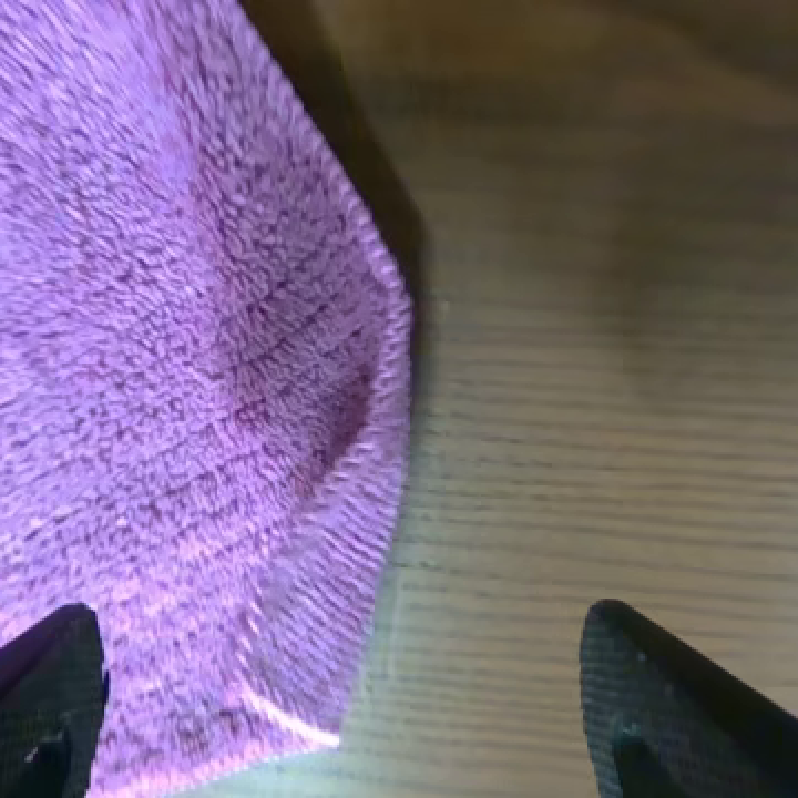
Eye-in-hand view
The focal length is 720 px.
**Question:** What's the camera's distance to the pinkish-purple microfibre cloth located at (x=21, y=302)?
(a) 59 millimeters
(b) 13 millimeters
(c) 124 millimeters
(d) 28 millimeters
**Answer:** c

**Question:** Must the jaws be moved left so they line up with the pinkish-purple microfibre cloth?
(a) Yes
(b) No
**Answer:** a

**Question:** wrist cam: the pinkish-purple microfibre cloth above or below the jaws' center line, how far
(a) up 34 millimeters
(b) down 34 millimeters
**Answer:** a

